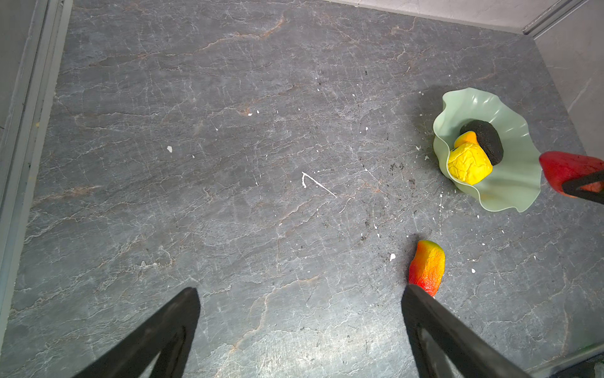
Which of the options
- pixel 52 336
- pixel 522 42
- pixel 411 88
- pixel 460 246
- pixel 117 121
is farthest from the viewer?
pixel 522 42

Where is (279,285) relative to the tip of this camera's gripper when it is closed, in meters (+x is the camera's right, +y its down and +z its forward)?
(-0.030, 0.085, 0.205)

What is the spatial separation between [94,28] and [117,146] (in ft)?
0.63

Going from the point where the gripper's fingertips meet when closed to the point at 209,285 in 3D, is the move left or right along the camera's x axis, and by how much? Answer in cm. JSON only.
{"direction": "left", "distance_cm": 12.1}

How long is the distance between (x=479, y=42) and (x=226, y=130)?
2.224 feet

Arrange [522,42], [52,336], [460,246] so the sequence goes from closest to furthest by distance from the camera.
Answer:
[52,336], [460,246], [522,42]

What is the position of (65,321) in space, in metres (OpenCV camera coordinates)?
(-0.268, 0.148, 0.240)

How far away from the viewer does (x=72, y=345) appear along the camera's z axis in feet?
0.78

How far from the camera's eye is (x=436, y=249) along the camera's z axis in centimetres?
33.3

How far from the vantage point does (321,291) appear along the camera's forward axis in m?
0.31

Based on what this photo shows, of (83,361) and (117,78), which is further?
(117,78)

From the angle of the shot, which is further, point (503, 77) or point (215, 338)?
point (503, 77)

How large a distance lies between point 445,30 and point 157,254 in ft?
2.48

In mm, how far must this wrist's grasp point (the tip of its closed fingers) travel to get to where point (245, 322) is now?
233

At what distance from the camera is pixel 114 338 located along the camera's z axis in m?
0.25

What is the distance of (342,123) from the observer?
39.0cm

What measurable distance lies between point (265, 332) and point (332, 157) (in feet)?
0.86

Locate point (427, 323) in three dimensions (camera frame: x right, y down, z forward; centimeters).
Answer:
(4.7, 4.9, 7.8)

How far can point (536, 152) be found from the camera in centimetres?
39.4

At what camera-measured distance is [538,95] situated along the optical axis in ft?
1.81

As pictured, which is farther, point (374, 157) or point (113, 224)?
point (374, 157)

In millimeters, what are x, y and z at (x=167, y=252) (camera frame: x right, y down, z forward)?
(-176, 86, 279)

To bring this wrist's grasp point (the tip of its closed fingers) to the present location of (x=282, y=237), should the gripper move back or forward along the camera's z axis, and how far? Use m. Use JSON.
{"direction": "forward", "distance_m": 0.222}

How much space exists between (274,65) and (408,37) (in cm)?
33.9

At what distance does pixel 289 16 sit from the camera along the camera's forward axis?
426 mm

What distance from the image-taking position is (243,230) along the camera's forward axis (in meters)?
0.31

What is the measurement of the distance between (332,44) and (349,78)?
7.9 cm
